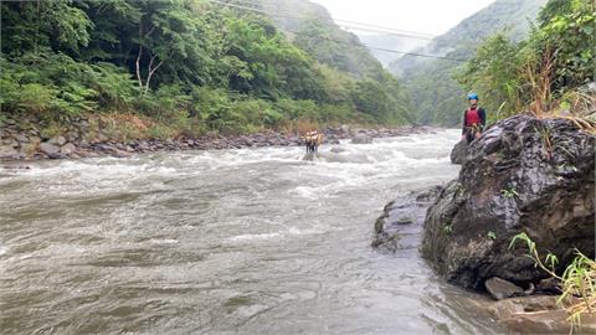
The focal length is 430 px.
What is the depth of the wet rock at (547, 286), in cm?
393.4
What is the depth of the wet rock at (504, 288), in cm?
399.2
